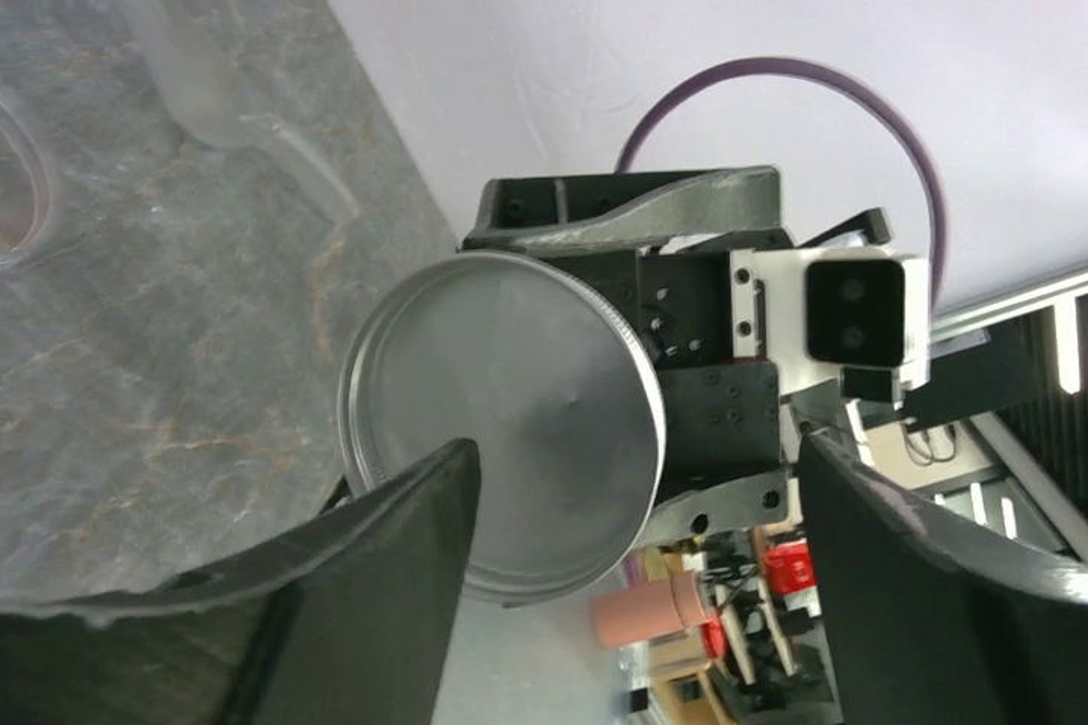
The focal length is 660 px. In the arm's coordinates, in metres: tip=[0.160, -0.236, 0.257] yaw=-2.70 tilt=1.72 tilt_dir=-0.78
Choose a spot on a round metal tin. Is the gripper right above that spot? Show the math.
Round metal tin: at (499, 416)
Going straight down, the gripper lands at: (634, 445)
Offset right in the image: about -0.013 m
Offset up in the image: about 0.013 m
Image right, in the arm's axes = (cos(yaw), sin(yaw)) = (cos(-2.70), sin(-2.70)) = (-0.904, -0.427)
Image up, in the arm's axes = (-sin(yaw), cos(yaw)) = (0.427, -0.904)
Move = offset right * image right + offset up * image up = -0.013 * (-0.904, -0.427) + 0.013 * (0.427, -0.904) = (0.017, -0.006) m
Goal = tip + move = (0.160, -0.236) + (0.017, -0.006) = (0.177, -0.242) m
Length of the move = sqrt(0.017^2 + (-0.006)^2) = 0.018 m
Lined up (within 0.02 m)? 0.018 < 0.02, so yes
